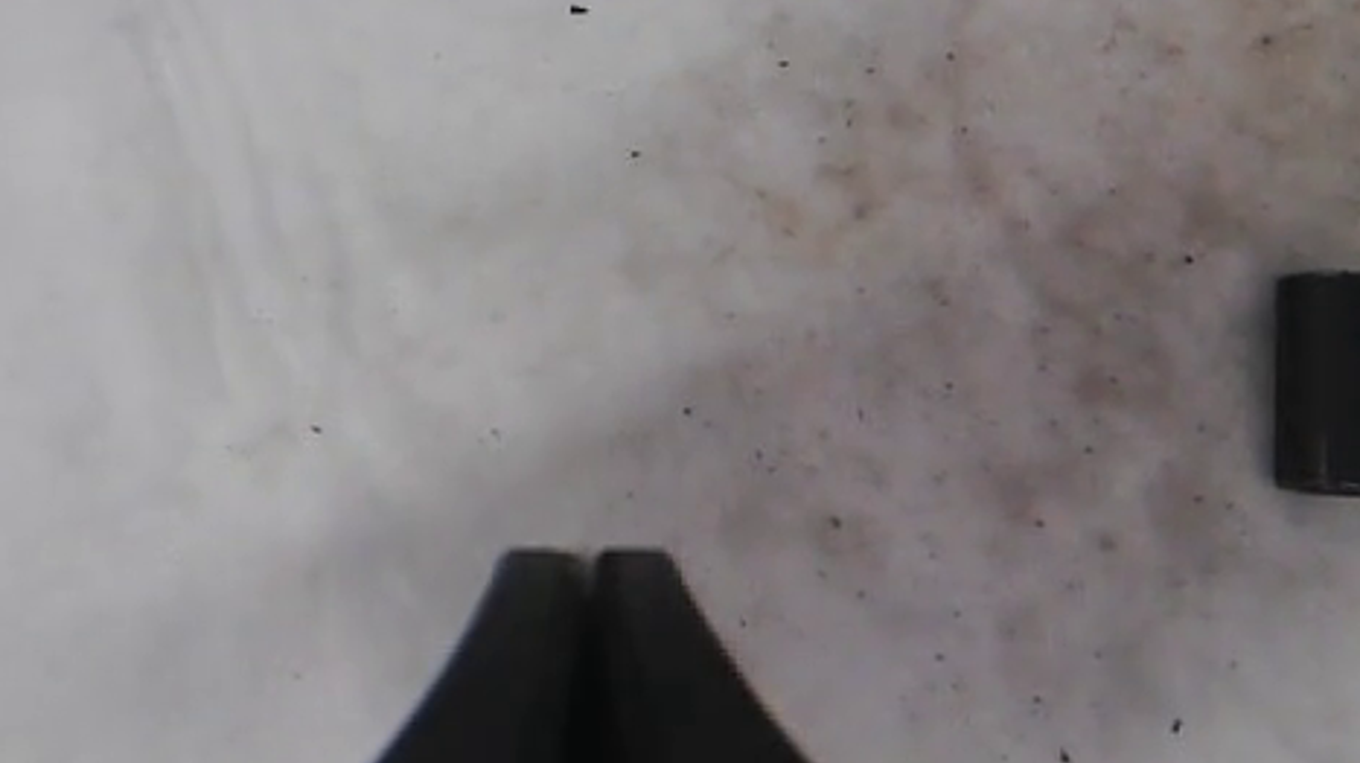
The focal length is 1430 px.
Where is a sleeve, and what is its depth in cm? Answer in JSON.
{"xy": [1341, 382], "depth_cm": 22.4}
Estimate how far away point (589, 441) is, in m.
0.24
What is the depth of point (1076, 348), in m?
0.24
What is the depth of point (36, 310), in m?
0.24
